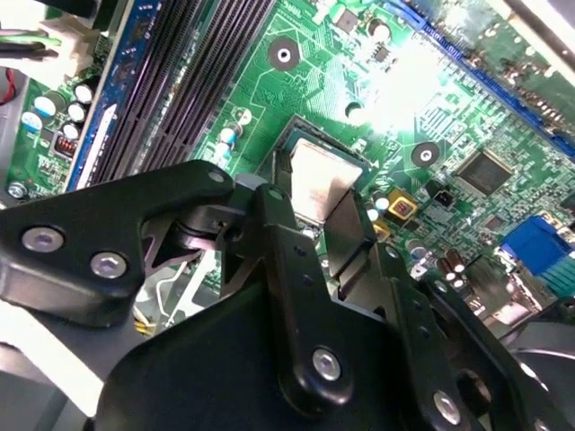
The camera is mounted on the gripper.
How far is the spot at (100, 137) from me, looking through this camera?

0.133m

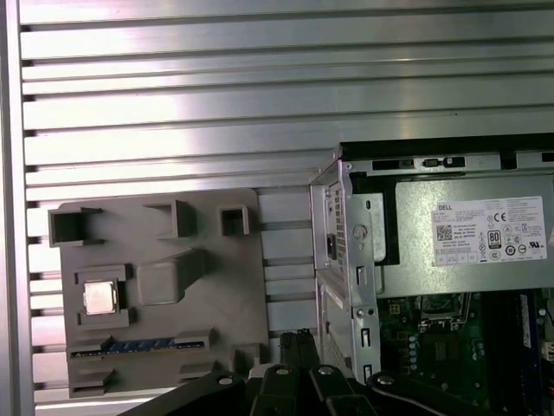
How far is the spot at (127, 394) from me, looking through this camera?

0.370m

